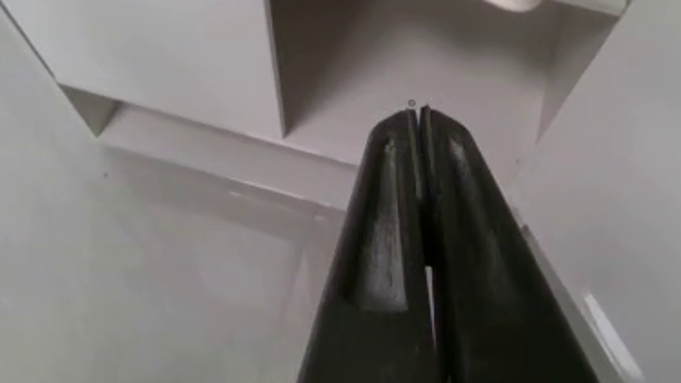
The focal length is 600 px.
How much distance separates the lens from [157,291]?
77.8 cm

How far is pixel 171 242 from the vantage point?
31.55 inches

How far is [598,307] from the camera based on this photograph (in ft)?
1.914

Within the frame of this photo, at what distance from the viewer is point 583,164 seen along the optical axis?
515 millimetres

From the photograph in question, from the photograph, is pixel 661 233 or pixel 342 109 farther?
pixel 342 109

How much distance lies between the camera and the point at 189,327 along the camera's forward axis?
0.762 meters

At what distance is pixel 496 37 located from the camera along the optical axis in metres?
0.738

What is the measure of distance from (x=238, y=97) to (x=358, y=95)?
151 mm

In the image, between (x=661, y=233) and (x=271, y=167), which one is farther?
(x=271, y=167)

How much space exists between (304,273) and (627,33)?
506mm

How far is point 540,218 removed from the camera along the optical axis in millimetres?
620

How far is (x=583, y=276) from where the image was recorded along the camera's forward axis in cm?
58.8

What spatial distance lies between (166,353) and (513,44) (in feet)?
1.880

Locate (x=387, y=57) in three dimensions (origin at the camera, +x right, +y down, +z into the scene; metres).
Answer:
(0.058, -0.166, 0.727)

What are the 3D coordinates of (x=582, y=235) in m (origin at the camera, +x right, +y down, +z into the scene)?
(0.230, 0.041, 0.560)

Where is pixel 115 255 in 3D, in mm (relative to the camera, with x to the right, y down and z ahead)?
(-289, 80, 795)

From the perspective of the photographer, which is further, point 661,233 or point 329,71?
point 329,71

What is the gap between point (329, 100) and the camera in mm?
703

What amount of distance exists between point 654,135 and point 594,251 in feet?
0.533

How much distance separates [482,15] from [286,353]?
491 mm

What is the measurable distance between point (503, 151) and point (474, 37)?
16.0 cm
